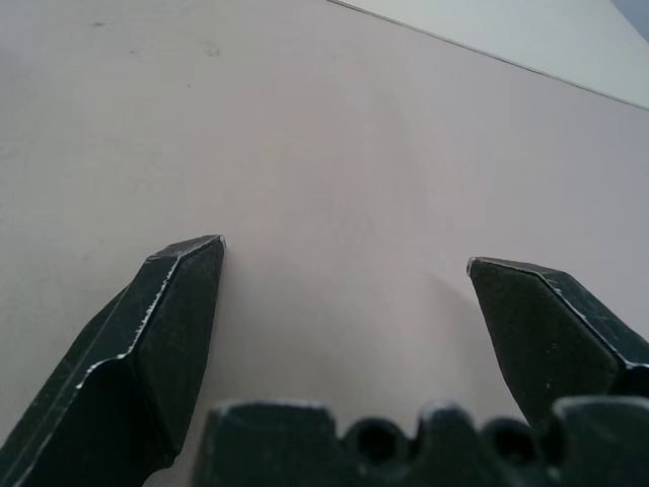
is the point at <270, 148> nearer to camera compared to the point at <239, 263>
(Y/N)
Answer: N
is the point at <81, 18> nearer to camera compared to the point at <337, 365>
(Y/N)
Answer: N
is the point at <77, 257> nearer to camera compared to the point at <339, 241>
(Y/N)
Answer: Y
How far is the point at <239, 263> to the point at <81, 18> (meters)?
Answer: 0.106 metres
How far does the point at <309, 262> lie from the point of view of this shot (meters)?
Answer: 0.114 metres
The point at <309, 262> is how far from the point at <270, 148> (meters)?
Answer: 0.043 metres
